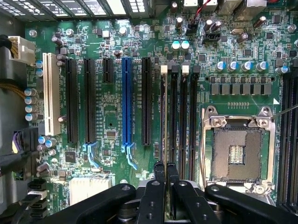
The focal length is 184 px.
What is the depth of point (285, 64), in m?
0.184
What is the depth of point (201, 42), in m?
0.188
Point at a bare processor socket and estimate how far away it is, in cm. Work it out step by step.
Pixel: (237, 154)
Endpoints: (201, 148), (273, 151)
Span in pixels = sqrt((273 - 201)^2 + (151 - 148)^2) = 72 px
Actual span ≈ 7.6 cm
Depth = focal length * actual span / span in pixels = 184 * 7.6 / 72 = 19.4 cm
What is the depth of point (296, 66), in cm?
17.8
